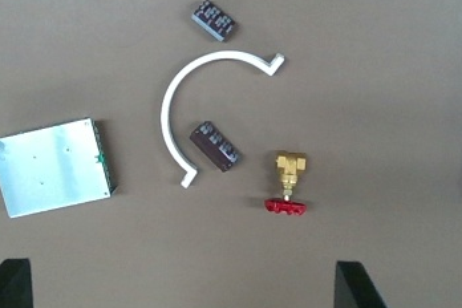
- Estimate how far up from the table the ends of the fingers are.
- 48.2 cm
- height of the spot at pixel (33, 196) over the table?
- 3.8 cm
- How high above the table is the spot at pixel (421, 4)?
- 0.0 cm
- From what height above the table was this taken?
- 63.8 cm
